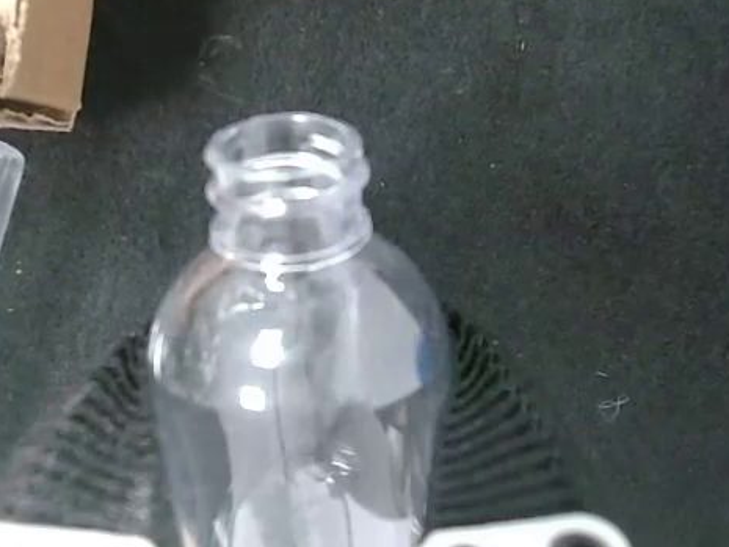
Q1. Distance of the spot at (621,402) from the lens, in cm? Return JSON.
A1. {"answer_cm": 19.3}

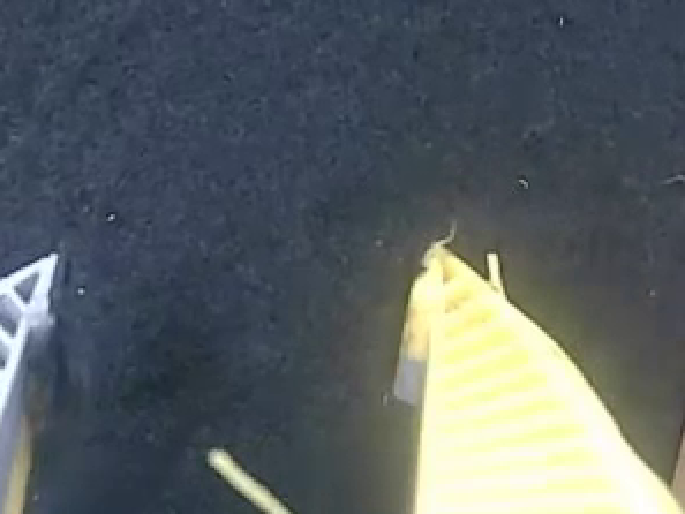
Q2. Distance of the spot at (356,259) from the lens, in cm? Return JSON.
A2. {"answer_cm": 17.8}

